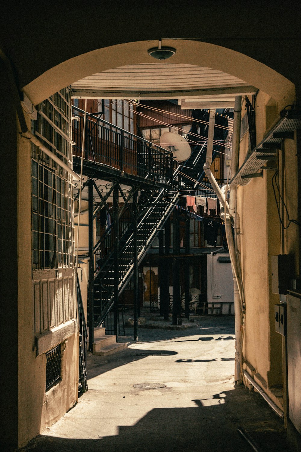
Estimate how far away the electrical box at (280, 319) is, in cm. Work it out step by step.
Opposite edges: (281, 303), (281, 335)
Real span ≈ 35.8 cm
Apparent span = 335 - 303 = 32 px
Focal length ≈ 470 px
Depth = focal length × real span / apparent span = 470 × 35.8 / 32 = 525.8 cm
